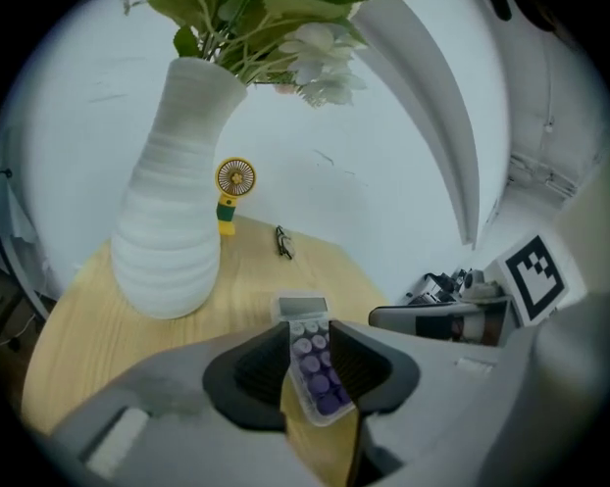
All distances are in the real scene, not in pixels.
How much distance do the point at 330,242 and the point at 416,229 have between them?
59.5 cm

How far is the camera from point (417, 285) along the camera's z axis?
4.359 ft

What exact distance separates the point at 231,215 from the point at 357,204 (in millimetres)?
408

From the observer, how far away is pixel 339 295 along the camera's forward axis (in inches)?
10.94

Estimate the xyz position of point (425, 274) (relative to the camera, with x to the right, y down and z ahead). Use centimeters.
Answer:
(125.6, 32.7, 127.5)

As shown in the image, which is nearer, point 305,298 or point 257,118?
point 305,298

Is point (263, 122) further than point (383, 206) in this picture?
No

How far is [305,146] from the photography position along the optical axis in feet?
1.13

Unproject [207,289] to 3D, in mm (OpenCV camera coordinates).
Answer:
(-95, 45, 125)

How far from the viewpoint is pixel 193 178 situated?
0.07 metres

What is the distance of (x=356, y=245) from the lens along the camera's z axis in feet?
2.00

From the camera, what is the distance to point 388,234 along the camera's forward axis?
0.66 m

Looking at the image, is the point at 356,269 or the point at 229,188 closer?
the point at 229,188

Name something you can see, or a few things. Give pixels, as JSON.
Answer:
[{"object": "calculator", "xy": [315, 369]}]

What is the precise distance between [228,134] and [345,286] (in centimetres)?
43.8

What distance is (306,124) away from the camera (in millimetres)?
316

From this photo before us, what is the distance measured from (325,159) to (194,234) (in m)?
0.40

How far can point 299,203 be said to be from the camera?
0.42m
